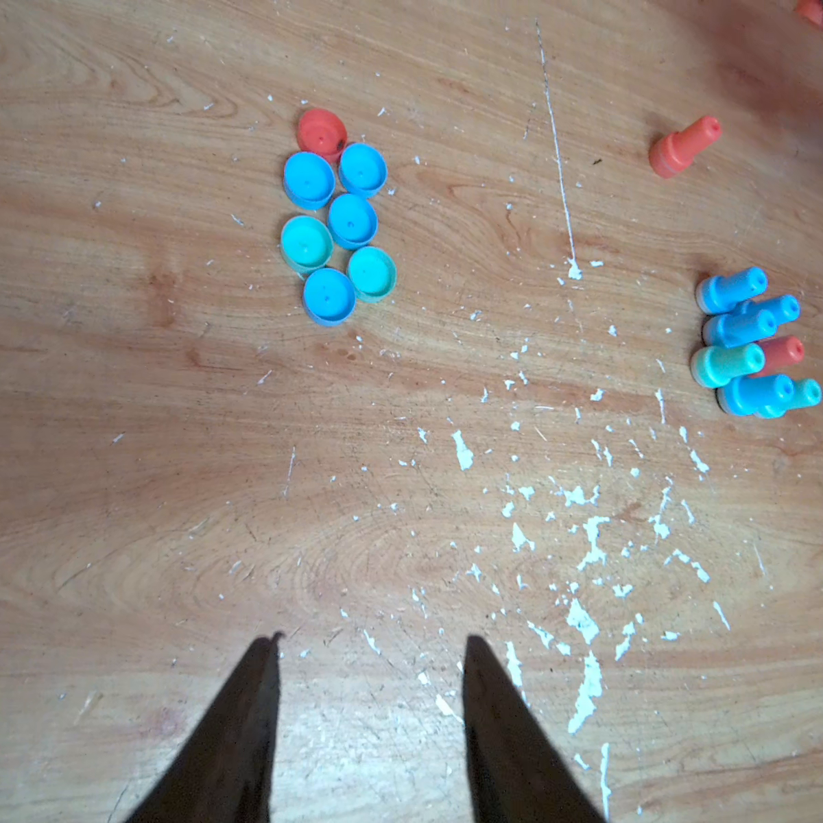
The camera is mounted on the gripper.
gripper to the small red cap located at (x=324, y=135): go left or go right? Looks like left.
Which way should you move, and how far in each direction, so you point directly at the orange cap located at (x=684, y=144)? The move is 22.1 cm right and 9.1 cm up.
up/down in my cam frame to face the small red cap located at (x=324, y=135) I'd say up.
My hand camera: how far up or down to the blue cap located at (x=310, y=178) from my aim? 7.5 cm up in the tool frame.
